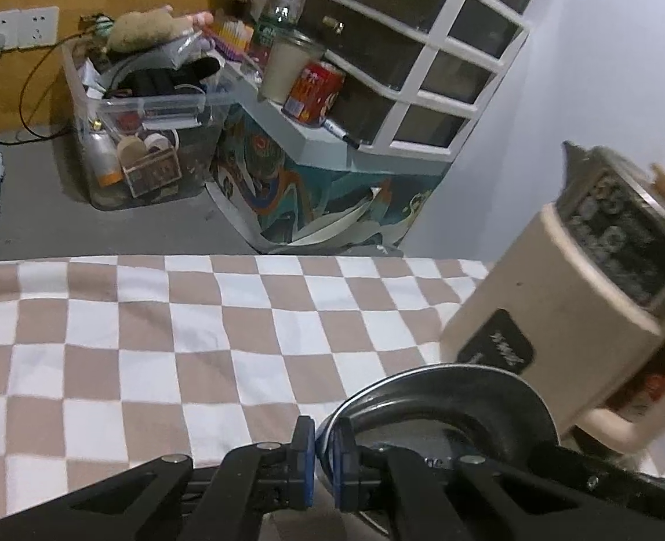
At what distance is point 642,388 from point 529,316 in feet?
0.387

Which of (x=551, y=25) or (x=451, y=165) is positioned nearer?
(x=551, y=25)

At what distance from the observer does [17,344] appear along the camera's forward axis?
0.220 meters

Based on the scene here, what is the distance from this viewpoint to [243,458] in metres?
0.092

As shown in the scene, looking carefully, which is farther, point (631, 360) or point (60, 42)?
point (60, 42)

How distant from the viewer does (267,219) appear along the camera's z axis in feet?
2.121

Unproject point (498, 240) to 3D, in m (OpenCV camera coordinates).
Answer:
(0.272, -0.054, 0.675)

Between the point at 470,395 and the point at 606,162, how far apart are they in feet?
0.560

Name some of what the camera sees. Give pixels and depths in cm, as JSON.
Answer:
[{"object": "shiny steel bowl", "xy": [449, 396], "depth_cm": 19.0}, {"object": "brown-and-white checkered tablecloth", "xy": [95, 344], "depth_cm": 24.3}]

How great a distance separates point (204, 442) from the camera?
224 mm

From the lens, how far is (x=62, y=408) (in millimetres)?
205

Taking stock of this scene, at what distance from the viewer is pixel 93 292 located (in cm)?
26.8

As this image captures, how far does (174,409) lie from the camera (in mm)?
232

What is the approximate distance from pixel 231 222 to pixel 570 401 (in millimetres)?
577

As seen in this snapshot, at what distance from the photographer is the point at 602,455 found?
302 mm

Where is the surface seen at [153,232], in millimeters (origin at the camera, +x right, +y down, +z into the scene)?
(-272, -64, 625)

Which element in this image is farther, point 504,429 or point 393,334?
point 393,334

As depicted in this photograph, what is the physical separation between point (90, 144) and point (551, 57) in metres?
0.708
